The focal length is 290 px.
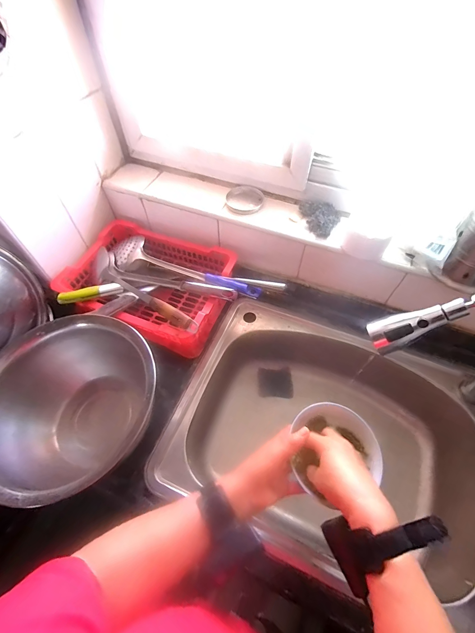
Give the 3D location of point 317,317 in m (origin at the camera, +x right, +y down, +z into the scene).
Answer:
(0.196, 0.002, 0.703)

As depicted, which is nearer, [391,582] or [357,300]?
[391,582]

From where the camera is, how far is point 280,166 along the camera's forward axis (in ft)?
2.00

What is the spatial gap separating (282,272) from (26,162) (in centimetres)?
56.6

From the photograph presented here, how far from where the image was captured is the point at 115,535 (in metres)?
0.34

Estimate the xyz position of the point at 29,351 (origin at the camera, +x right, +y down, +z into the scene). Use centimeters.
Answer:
(-37.9, 6.4, 52.6)

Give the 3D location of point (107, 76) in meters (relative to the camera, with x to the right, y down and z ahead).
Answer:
(-0.285, -0.527, 0.632)

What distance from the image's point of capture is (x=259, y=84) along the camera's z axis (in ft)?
1.90

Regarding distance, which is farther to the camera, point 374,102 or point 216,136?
point 216,136

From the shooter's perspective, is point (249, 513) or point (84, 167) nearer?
point (249, 513)

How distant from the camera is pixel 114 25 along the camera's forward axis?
0.56 metres

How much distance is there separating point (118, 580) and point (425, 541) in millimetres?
317

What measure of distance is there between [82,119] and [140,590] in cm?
81.2

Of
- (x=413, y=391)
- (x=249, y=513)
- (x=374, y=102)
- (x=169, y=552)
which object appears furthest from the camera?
(x=413, y=391)

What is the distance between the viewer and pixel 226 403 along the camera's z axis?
74.1 centimetres

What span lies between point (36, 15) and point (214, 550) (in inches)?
33.76

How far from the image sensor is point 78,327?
1.797 feet

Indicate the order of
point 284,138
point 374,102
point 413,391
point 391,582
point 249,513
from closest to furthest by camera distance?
point 391,582, point 249,513, point 374,102, point 284,138, point 413,391

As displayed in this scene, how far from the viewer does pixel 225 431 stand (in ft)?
2.33

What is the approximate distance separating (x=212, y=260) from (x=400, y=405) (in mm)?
604

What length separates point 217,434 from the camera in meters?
0.70

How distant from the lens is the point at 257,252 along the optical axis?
685mm

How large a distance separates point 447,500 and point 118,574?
2.201 feet
